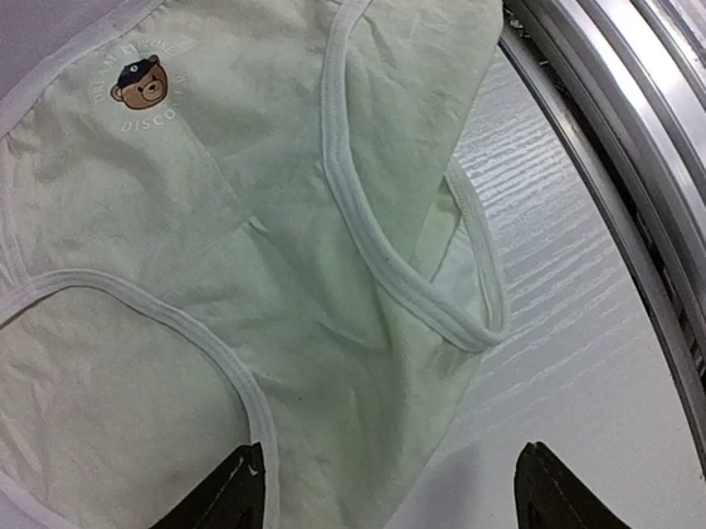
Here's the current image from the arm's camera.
Query: In a mirror-image copy of this photo, is the rail at (653, 145) to the right or left of the underwear at (239, 221)? Return JSON.
Result: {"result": "left"}
Query: Tapping the rail at (653, 145) on its left side as the camera sees it: will that move the rail at (653, 145) away from the underwear at (239, 221)? Return JSON.
Result: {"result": "yes"}
